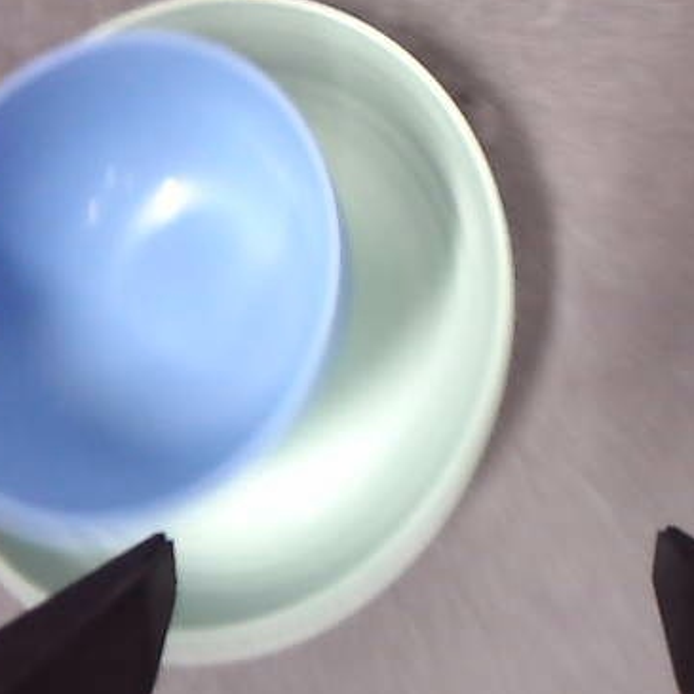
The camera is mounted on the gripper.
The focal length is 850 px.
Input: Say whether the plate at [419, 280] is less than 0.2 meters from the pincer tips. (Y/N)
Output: Y
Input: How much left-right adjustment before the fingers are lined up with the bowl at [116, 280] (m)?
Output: 0.104 meters to the left
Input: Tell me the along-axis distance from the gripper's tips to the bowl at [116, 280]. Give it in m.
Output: 0.185 meters
